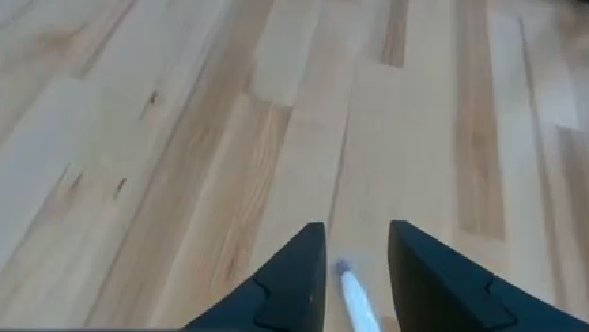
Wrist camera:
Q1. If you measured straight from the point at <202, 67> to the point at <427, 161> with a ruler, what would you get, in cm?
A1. 19.6 cm.

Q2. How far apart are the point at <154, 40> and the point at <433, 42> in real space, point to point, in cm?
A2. 25.9 cm.

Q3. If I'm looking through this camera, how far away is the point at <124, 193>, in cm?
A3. 29.0 cm.

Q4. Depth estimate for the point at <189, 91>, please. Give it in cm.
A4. 34.4 cm.

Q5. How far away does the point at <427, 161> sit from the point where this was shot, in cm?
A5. 34.4 cm.

